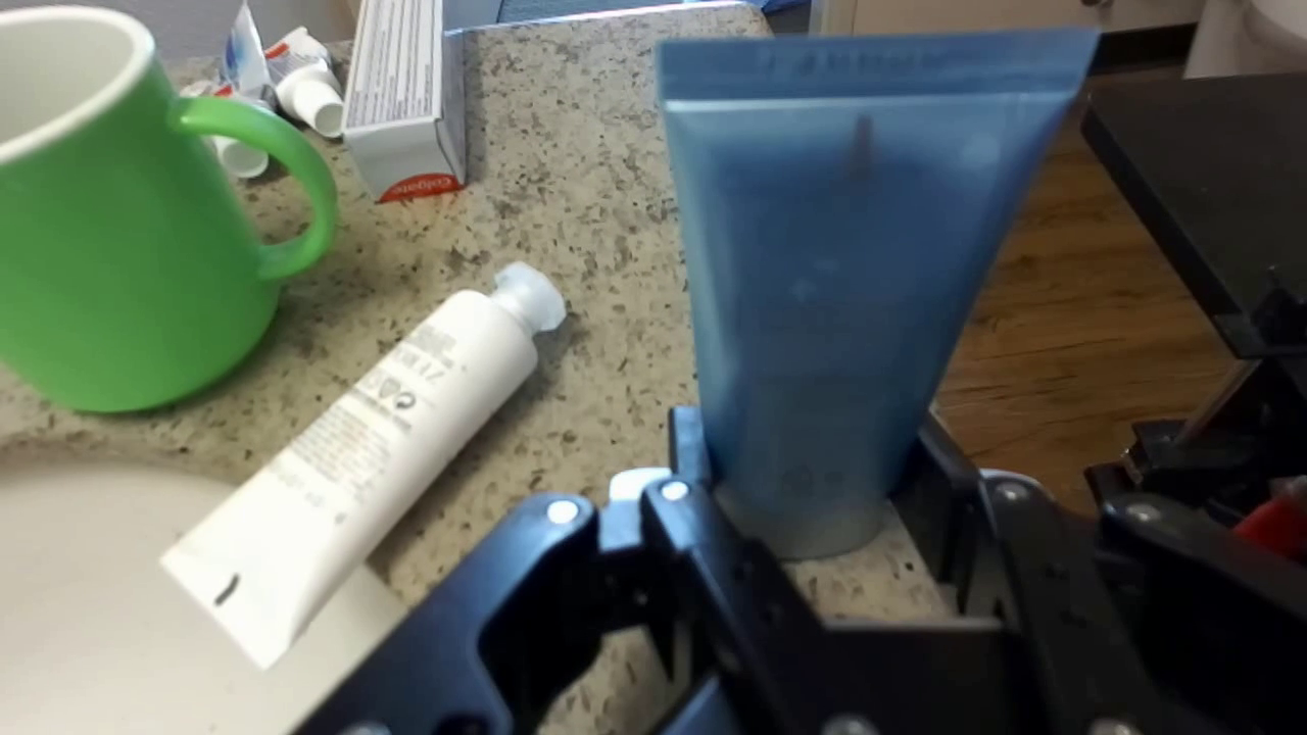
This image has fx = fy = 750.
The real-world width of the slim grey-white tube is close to 3.1 cm.
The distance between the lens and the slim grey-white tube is 17.6 cm.
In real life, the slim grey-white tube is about 11.3 cm long.
